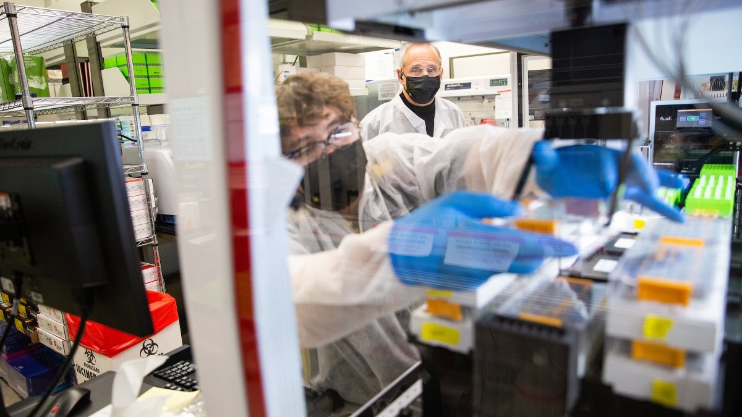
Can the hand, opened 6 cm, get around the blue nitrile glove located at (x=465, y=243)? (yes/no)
No

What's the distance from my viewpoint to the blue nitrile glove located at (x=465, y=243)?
~65.3 cm

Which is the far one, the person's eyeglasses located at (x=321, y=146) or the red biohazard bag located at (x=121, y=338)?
The red biohazard bag

